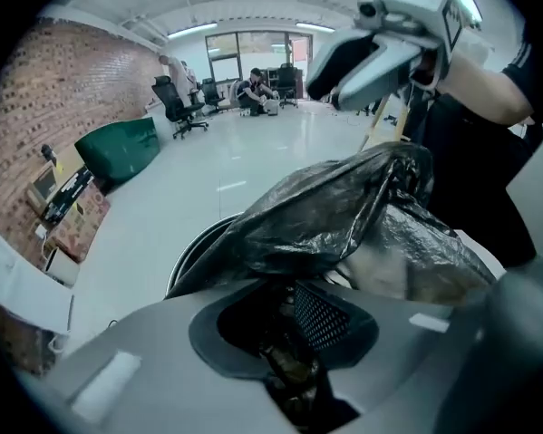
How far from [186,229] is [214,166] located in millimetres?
601

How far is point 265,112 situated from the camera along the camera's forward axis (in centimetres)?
228.4

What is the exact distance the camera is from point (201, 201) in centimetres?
72.4

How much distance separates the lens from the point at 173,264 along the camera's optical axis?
0.49m

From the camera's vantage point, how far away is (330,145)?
1101mm

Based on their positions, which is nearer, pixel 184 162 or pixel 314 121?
pixel 184 162

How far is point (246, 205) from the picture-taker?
66.9cm

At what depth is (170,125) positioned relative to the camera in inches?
69.72

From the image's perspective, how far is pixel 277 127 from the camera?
158.4 cm

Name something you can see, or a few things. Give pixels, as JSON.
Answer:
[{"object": "trash bag", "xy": [350, 213]}, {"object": "wastebasket", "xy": [191, 253]}]

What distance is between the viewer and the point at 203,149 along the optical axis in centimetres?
130.3

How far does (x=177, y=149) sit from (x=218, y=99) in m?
2.99

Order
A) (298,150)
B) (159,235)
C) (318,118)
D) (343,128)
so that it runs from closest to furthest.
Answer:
(159,235), (298,150), (343,128), (318,118)

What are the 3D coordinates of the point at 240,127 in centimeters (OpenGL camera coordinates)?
(-46.5, 131.3, -176.7)

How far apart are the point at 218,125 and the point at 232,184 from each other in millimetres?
2029

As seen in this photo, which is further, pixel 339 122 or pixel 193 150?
pixel 339 122

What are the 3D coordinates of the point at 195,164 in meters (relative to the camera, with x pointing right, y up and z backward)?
(-0.665, 0.452, -1.064)

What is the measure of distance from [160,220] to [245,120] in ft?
7.46
